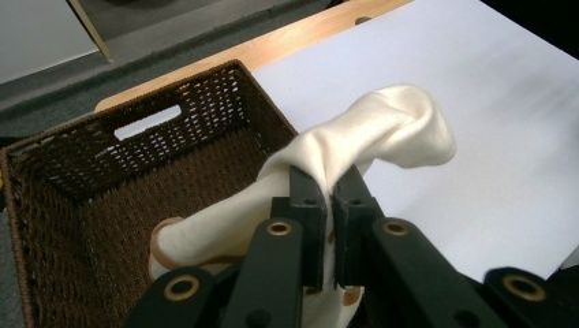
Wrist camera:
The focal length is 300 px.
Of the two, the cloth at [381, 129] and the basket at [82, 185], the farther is the basket.
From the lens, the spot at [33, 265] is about 24 cm away.
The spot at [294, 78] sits 51 cm from the camera.
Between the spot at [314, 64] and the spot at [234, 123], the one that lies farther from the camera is the spot at [314, 64].
